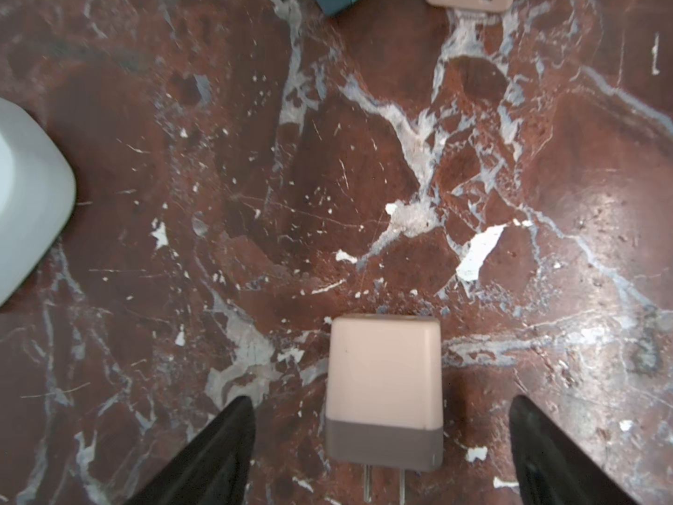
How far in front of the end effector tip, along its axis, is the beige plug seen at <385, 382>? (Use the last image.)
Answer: 1.5cm.
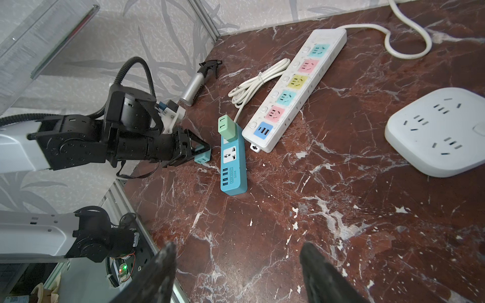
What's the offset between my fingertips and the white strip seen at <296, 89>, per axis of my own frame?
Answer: 13.6cm to the right; 3.6cm up; 32.6cm forward.
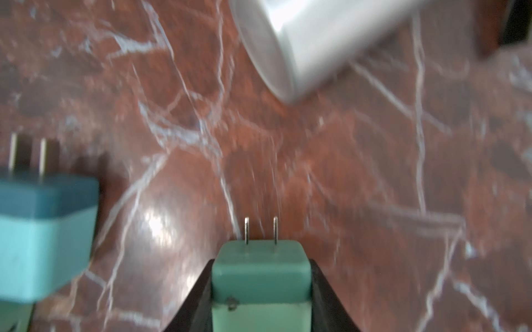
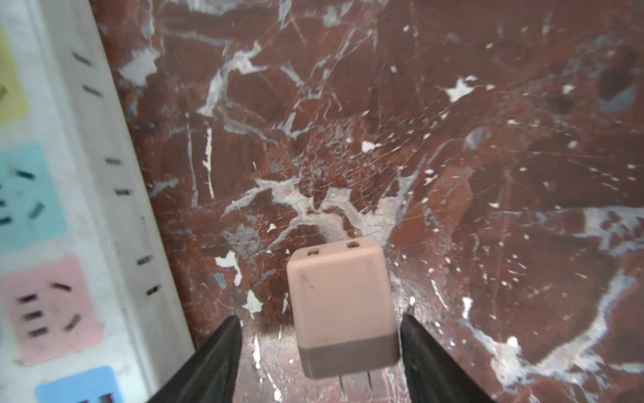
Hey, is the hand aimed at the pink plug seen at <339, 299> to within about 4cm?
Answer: Yes.
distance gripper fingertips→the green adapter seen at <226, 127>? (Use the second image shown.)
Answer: 29.4cm.
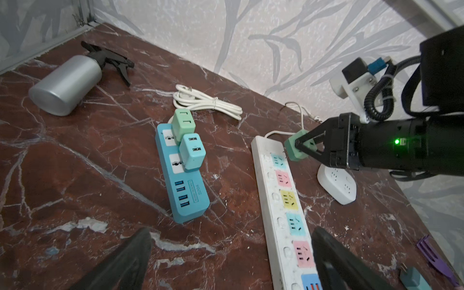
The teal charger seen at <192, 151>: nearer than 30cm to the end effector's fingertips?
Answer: Yes.
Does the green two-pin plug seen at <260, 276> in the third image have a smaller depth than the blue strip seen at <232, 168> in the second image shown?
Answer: Yes.
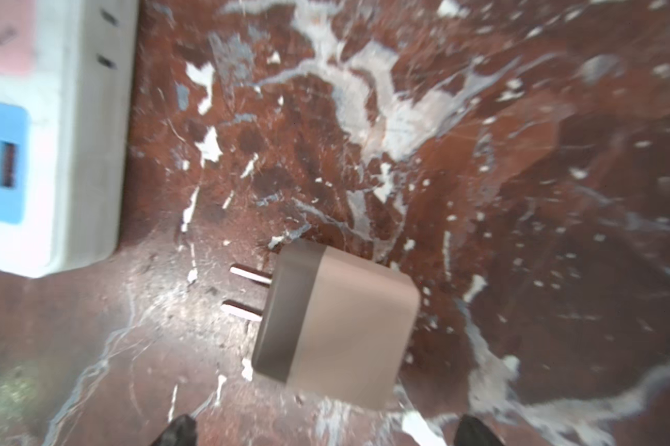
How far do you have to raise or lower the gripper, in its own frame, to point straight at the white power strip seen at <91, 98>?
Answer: 7.3cm up.
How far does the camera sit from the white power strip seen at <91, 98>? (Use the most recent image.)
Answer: 11.4cm.
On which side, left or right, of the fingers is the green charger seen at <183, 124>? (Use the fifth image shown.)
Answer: Left.
